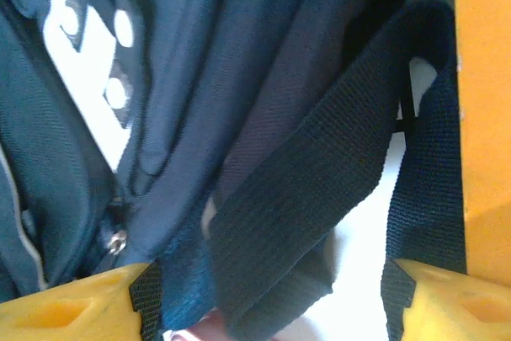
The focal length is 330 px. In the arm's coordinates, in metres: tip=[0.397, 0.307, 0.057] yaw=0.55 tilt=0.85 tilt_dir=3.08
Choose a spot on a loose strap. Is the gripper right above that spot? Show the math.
Loose strap: at (314, 203)
Where the gripper would land: (270, 278)
Error right in the image ≈ 0.013 m
Error up in the image ≈ 0.023 m
Image right, in the arm's axes = (cos(yaw), sin(yaw)) = (cos(0.55), sin(0.55)) = (0.853, 0.523)
Image up, in the arm's axes = (-sin(yaw), cos(yaw)) = (-0.523, 0.853)
Move = error right × image right + error up × image up = 0.013 × (0.853, 0.523) + 0.023 × (-0.523, 0.853) = (-0.001, 0.026) m
Goal = tip + move = (0.397, 0.307) + (-0.001, 0.026) = (0.396, 0.333) m
Length of the move = √((-0.001)² + 0.026²) = 0.026 m
Lined up (within 0.02 m)? 0.026 ≥ 0.02, so no
